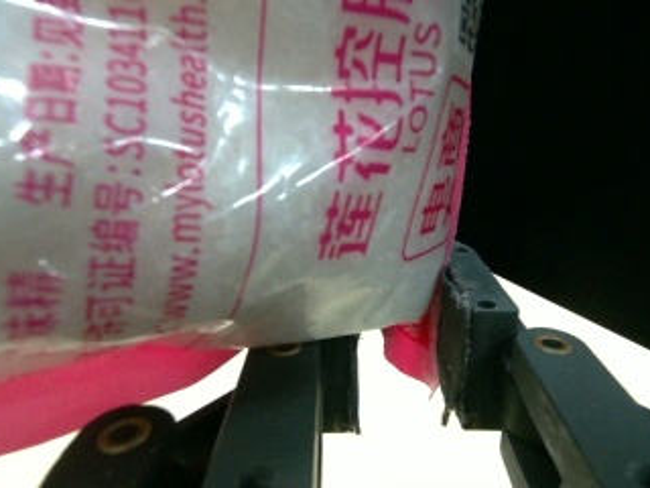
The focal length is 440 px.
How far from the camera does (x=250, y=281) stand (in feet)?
0.205

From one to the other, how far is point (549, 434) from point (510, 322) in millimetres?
20

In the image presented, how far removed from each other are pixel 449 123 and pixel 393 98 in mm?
11

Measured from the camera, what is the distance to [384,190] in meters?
0.064

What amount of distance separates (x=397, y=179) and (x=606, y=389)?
4.1cm

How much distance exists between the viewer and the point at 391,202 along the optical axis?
0.066 m

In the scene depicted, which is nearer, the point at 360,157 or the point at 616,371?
the point at 360,157

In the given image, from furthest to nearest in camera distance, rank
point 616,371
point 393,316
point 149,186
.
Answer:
point 616,371 → point 393,316 → point 149,186

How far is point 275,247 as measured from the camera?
6.1 cm

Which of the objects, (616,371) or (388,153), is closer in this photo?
(388,153)

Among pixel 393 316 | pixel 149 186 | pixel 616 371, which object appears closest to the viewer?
pixel 149 186

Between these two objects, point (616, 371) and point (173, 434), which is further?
point (616, 371)

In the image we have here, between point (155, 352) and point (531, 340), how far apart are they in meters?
0.063

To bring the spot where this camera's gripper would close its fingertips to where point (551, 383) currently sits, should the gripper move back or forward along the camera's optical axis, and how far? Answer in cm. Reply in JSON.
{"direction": "back", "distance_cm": 5.3}

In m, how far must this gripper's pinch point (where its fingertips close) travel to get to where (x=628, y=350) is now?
0.242

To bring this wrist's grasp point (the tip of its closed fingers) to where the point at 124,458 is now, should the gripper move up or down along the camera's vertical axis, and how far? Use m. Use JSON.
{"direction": "down", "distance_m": 0.018}

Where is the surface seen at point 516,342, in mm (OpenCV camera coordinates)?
(32, 16, 70)

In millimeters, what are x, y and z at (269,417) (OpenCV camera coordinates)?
(-7, 22, 57)

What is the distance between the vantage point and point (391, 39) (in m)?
0.058

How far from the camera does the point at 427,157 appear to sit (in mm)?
65

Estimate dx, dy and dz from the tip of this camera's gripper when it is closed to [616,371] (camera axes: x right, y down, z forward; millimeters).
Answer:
(154, 67, 134)

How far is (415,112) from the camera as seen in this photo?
0.202 ft

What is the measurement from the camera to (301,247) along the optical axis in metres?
0.063

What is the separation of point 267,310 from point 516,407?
0.044 metres

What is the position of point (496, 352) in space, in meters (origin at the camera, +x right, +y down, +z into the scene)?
(0.029, 0.019, 0.073)

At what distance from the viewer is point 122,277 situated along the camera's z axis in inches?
2.28
